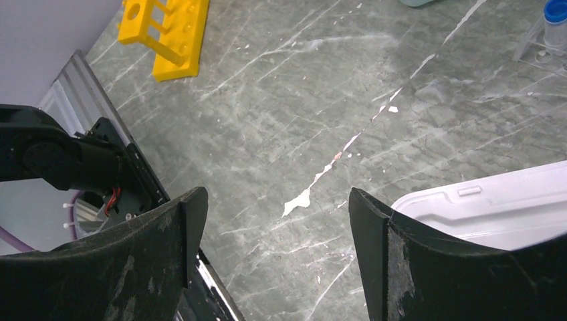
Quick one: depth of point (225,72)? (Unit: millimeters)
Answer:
379 millimeters.
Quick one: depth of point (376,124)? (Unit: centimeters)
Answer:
28.1 centimeters.
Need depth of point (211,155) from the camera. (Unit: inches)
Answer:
14.2 inches.
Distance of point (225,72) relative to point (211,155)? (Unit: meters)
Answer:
0.111 meters.
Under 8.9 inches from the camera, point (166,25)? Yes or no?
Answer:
No.
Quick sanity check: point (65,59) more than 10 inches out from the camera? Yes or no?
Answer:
Yes.
